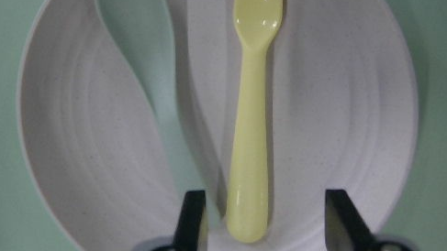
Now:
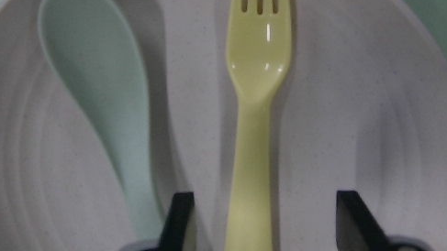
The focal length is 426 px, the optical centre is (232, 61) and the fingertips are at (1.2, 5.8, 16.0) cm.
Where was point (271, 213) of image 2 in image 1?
[266, 138]
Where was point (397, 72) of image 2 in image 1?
[362, 29]
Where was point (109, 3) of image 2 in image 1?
out of view
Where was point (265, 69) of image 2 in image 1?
[263, 24]
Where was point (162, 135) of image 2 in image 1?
[184, 78]
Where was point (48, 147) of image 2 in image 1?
[94, 89]
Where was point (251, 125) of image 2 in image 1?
[252, 69]
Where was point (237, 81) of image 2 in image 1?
[241, 35]
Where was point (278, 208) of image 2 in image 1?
[272, 134]
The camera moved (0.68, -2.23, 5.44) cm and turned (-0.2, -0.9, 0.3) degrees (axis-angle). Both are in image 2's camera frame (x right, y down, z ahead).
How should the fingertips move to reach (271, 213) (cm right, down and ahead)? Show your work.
In image 1: (266, 138)
Lens distortion: small
With the camera's turn undone = (266, 138) rotated by (0.2, 0.9, -0.3) degrees = (273, 136)
Shift in y = 136 - 213 = -77 px
Pixels from centre = 136 - 61 = 75 px
Depth = (focal length · move down - pixels from centre · move ahead) / shift = (426 · (-2.23) - 75 · 5.44) / (-77) = (-949.98 - 408) / (-77) = -1357.98 / (-77) = 17.6 cm
Right of the camera = (x - centre x) · depth / focal length = (271 - 232) · 17.6 / 426 = 1.6 cm
Down from the camera = (y - centre y) · depth / focal length = (213 - 61) · 17.6 / 426 = 6.3 cm
Offset = (right, down, depth) - fingertips = (1.6, 6.3, 17.6) - (1.2, 5.8, 16.0) = (0.4, 0.5, 1.6) cm
Is that point where the fingertips would close? no
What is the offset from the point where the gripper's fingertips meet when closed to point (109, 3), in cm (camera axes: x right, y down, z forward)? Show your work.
In image 1: out of view, so can't triangulate
Depth ≈ 16.3 cm
Right of the camera = (x - centre x) · depth / focal length = (109 - 232) · 16.3 / 426 = -4.7 cm
Down from the camera = (y - centre y) · depth / focal length = (3 - 61) · 16.3 / 426 = -2.2 cm
Offset = (right, down, depth) - fingertips = (-4.7, -2.2, 16.3) - (1.2, 5.8, 16.0) = (-5.9, -8.0, 0.3) cm
Is that point where the fingertips would close? no
